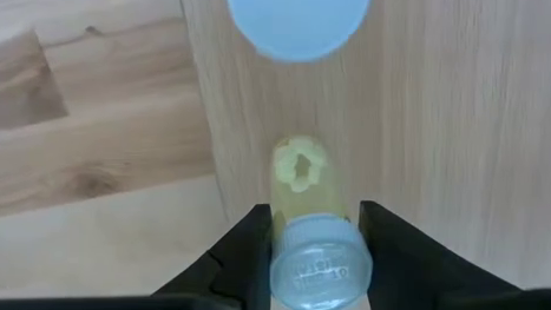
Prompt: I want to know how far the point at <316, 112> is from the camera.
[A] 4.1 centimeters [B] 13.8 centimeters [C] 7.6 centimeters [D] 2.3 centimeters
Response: B

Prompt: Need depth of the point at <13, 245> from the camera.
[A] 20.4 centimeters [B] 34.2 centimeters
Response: A

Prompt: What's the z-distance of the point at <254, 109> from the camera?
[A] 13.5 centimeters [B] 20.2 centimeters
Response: A

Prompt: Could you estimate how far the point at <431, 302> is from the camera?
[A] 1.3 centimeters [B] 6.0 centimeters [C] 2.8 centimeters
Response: B

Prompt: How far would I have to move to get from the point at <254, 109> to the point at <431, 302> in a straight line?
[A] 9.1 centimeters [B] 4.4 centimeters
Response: A

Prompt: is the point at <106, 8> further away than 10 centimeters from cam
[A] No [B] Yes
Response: B

